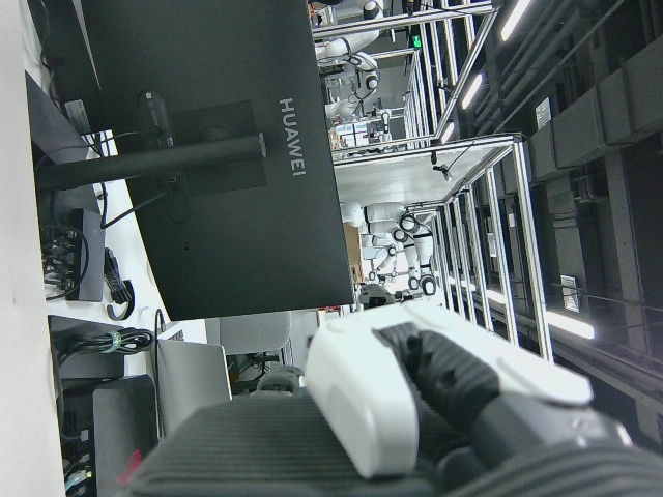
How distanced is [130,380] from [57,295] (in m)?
0.173

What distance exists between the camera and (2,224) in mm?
493

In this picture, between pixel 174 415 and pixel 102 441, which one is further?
pixel 174 415

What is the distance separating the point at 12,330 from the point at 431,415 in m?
0.523

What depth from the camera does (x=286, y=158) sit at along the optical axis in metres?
0.670

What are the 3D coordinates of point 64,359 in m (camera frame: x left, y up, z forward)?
(0.340, -0.137, 0.608)

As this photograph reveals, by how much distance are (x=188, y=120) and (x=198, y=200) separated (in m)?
0.115

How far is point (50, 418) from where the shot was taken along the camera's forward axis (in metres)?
0.512

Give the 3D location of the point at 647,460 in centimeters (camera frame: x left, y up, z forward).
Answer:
(-4.6, -3.1, 7.0)

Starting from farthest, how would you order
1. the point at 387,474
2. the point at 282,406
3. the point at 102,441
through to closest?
1. the point at 102,441
2. the point at 282,406
3. the point at 387,474

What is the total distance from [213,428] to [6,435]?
481 millimetres

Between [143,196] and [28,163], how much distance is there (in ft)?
0.671

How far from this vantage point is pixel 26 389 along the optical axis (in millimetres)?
486

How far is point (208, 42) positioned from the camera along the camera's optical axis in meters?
0.655

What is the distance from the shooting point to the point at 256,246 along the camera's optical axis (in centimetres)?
72.1

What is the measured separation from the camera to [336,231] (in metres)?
0.694

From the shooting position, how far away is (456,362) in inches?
3.67

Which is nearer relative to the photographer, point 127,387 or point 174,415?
point 127,387

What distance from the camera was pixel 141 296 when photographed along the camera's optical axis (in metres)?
0.870

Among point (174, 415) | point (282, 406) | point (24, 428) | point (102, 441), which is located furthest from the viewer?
point (174, 415)

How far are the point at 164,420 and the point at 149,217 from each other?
35.0 cm

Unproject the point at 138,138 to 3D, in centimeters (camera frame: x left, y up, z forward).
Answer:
(28.9, 17.0, 71.4)

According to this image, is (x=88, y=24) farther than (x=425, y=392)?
Yes
